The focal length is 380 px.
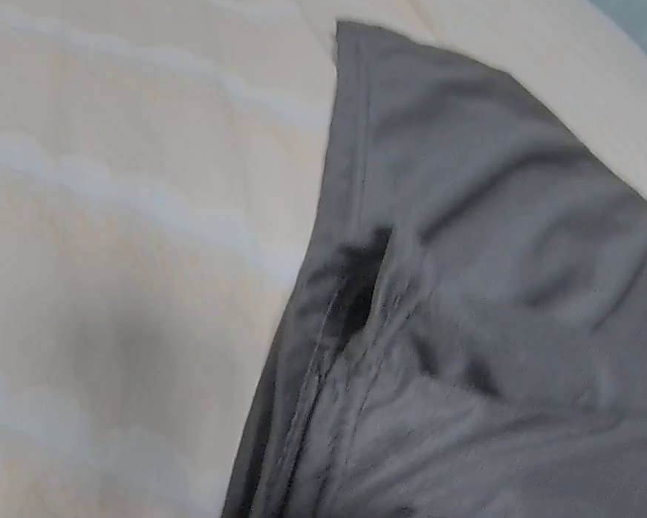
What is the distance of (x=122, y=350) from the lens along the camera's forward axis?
0.096m

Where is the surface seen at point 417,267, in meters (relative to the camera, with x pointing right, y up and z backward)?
(0.034, -0.003, -0.140)

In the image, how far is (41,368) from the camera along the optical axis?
0.277 feet

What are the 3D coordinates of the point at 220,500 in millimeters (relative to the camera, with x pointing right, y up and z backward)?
(-26, -64, -88)

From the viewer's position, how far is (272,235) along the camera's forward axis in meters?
0.136

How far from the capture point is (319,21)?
230 mm

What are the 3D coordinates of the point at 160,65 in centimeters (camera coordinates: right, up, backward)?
(-6.8, 8.9, -15.8)

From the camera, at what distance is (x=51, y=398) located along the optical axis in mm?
82

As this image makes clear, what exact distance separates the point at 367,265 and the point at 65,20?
0.185m

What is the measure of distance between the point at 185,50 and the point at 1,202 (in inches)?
4.40

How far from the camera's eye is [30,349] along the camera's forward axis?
0.280ft

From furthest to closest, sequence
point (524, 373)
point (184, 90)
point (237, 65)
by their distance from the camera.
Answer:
point (237, 65) > point (184, 90) > point (524, 373)

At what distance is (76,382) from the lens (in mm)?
87

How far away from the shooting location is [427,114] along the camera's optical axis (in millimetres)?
191

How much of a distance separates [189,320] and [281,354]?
29 mm

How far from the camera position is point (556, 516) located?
11.7 cm

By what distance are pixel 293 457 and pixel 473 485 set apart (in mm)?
64

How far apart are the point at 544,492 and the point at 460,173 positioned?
0.441 feet

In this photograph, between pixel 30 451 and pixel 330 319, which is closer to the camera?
pixel 30 451

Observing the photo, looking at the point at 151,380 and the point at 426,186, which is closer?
the point at 151,380

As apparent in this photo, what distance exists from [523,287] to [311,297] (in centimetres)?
9.5

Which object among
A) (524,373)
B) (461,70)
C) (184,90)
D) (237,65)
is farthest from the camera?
(461,70)

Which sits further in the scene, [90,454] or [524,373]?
[524,373]
